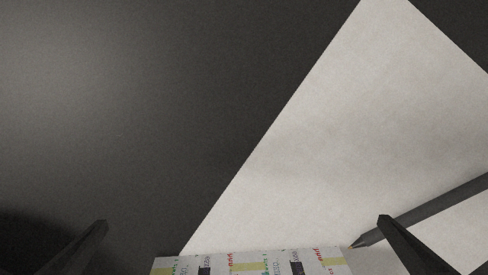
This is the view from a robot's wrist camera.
### Which of the two, the spot at column 293, row 76 or the pen at column 428, row 209, is closer to the fingers of the gripper?
The spot at column 293, row 76.

### How far to the side of the end effector does the spot at column 153, row 247 lie? Spell it out.
Six centimetres left.

### Tell me whether the spot at column 153, row 247 is above or below the gripper axis in the wrist view, and how far. Spell it out.
Seven centimetres down.

### How much lateral travel brings the tool tip in line with the spot at column 142, row 137? Spell it out.
Six centimetres left.

### Is the spot at column 142, row 137 still farther away than 11 centimetres along the line the tool tip is pointing?
No.

